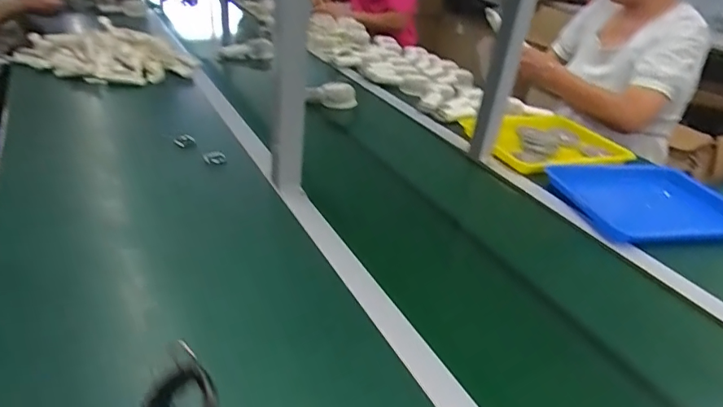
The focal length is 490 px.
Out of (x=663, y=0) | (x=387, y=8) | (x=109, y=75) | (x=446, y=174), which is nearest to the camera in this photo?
(x=446, y=174)

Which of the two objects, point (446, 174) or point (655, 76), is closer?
point (446, 174)

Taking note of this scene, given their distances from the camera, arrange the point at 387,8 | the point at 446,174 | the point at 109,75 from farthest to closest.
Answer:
the point at 387,8, the point at 109,75, the point at 446,174

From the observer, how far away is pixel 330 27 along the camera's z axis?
7.123ft

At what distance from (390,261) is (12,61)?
38.06 inches

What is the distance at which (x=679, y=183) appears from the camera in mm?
1111

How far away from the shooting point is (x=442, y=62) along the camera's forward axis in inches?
68.45

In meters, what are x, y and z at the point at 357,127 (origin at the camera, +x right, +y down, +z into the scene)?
(-0.009, -0.194, 1.243)

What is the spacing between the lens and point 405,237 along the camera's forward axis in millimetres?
1085

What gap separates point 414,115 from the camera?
3.902ft

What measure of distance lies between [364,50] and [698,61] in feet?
3.305

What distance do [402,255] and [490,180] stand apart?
0.841ft

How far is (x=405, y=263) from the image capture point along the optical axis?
3.612 ft

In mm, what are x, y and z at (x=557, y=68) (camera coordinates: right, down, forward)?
(539, -371, 1346)

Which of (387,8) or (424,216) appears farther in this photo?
(387,8)

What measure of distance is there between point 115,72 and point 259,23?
105.1 cm

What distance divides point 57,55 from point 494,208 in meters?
1.055

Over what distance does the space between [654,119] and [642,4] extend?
0.317 m

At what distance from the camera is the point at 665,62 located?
49.19 inches

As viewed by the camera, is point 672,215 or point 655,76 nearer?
point 672,215

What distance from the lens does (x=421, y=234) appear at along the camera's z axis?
1.082 meters

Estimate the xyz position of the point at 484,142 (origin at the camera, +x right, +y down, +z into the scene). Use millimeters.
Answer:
(265, -132, 1051)

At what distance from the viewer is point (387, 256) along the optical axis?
3.604 ft
